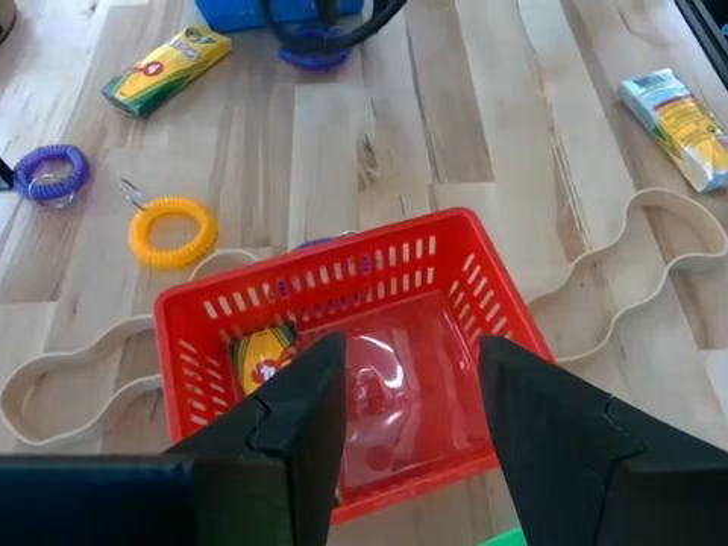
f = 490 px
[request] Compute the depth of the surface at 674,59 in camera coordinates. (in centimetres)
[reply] 37.1 centimetres
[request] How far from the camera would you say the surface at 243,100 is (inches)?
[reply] 14.3 inches
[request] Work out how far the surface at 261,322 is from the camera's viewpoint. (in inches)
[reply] 9.8 inches
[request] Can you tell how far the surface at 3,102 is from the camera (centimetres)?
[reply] 37.0 centimetres
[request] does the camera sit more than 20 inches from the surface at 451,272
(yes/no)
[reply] no
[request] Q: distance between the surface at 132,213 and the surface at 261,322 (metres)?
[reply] 0.132 metres
